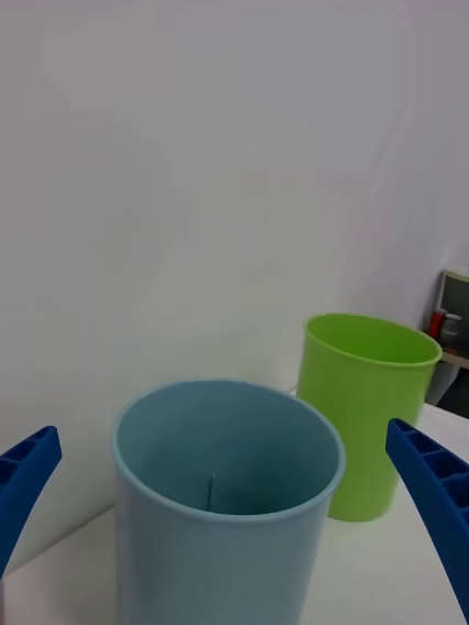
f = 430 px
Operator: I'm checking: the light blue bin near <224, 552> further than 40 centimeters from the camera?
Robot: no
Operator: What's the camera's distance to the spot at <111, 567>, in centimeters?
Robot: 44.6
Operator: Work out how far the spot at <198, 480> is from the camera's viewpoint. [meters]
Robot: 0.402
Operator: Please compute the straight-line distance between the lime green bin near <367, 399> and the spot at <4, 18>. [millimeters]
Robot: 464
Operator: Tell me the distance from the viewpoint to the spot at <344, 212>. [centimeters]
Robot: 76.2
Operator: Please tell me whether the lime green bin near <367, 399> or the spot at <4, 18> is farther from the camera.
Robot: lime green bin near <367, 399>
